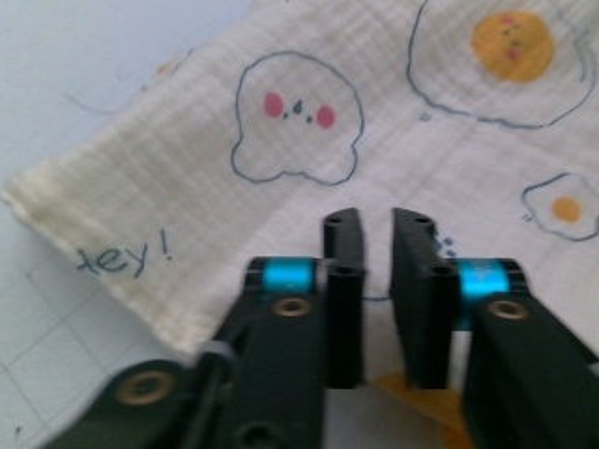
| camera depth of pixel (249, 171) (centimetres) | 13.6 |
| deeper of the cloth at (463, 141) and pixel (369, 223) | cloth at (463, 141) |
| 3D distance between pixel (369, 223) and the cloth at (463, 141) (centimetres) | 5.9 |
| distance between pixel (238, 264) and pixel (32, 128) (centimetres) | 12.5 |
